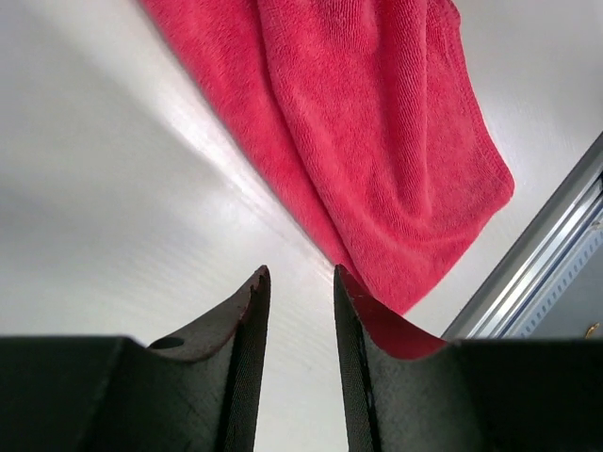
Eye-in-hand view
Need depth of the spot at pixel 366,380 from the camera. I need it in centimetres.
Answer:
approximately 7.7 centimetres
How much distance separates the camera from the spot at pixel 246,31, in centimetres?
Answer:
approximately 17.0 centimetres
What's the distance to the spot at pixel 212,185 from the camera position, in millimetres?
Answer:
approximately 193 millimetres
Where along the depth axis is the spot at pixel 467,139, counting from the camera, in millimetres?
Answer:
approximately 263 millimetres
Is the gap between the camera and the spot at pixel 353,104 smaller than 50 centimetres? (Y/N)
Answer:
Y
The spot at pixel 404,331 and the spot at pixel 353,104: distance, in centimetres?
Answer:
approximately 15.2 centimetres
